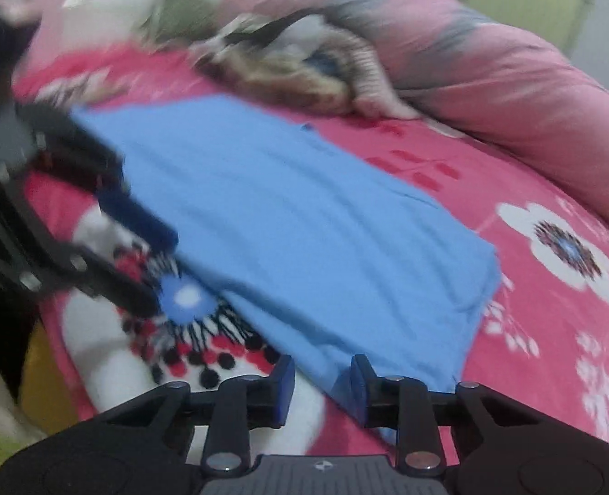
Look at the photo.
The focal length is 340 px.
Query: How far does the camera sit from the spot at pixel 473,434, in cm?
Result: 6.4
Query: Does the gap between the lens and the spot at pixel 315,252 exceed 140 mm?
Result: Yes.
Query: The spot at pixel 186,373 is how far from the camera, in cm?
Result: 18.6
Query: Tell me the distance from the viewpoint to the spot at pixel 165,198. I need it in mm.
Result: 305
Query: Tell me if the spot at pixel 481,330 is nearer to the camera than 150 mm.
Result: No.
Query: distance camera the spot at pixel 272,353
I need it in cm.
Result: 20.8
